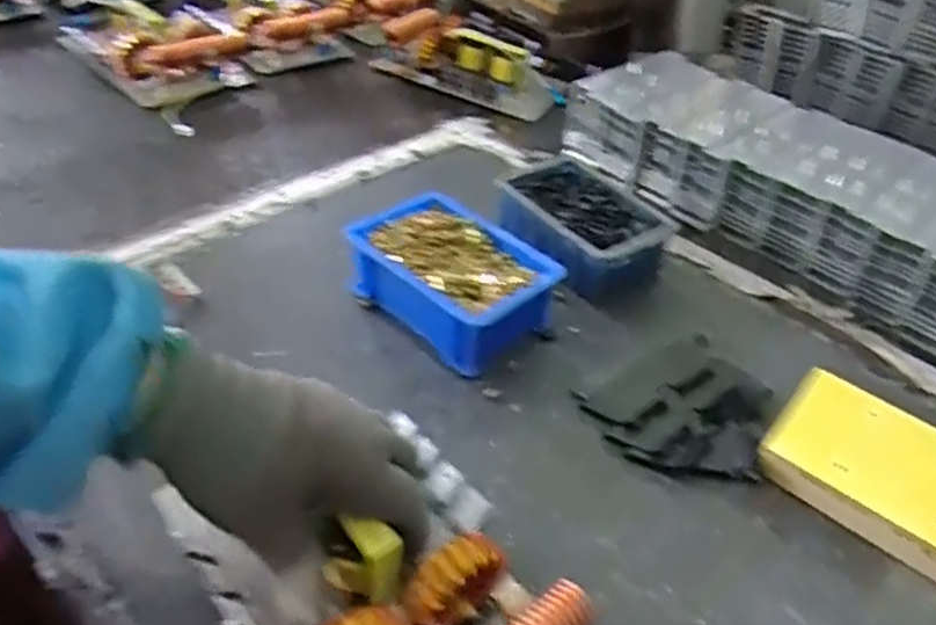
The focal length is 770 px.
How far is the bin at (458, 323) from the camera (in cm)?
58.6
